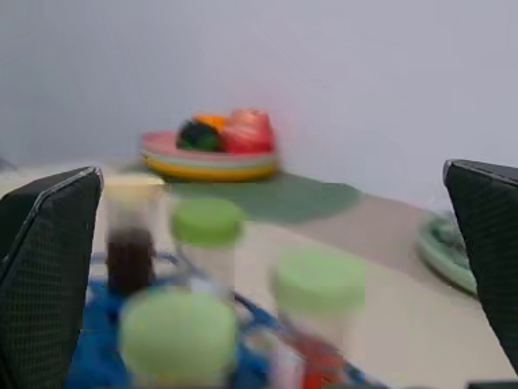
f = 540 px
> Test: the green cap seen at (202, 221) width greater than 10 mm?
yes
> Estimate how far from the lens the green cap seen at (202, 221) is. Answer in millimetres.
223
